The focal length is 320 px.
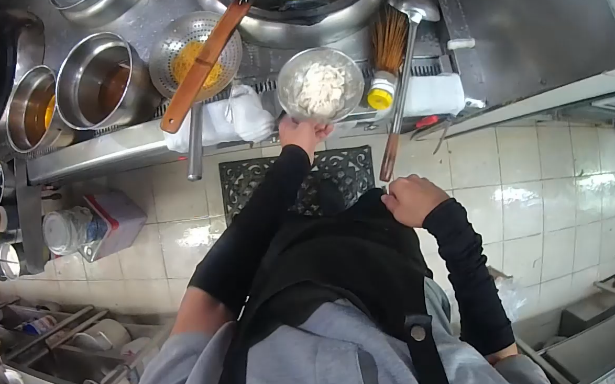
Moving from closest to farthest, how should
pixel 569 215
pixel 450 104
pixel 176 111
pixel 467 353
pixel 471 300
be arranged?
pixel 467 353 < pixel 471 300 < pixel 176 111 < pixel 450 104 < pixel 569 215

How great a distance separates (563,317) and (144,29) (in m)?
2.595

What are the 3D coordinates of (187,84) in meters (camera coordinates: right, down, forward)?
(-0.217, -0.201, 0.540)

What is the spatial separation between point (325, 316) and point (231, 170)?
4.423ft

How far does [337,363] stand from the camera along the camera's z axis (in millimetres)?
219

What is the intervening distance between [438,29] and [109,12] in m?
0.998

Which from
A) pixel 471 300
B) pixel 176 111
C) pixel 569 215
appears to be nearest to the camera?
pixel 471 300

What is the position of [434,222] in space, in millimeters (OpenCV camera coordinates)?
(180, 41, 429)

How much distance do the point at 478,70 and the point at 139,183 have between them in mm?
1639

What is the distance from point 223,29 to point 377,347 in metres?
0.592

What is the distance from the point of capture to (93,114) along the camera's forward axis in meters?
0.742

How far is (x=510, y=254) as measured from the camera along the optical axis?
60.06 inches

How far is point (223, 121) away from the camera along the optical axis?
0.730m

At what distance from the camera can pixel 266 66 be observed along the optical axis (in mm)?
783

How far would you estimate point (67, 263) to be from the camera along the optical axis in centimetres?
167.9

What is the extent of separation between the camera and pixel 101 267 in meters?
1.636

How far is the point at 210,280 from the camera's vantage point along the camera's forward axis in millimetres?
402

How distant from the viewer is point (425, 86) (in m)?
0.707

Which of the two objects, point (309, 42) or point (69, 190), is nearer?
point (309, 42)

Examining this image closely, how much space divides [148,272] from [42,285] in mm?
1057

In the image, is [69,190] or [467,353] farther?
[69,190]

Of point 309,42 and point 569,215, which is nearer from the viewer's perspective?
point 309,42

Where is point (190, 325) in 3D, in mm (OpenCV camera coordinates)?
(-140, 159, 344)
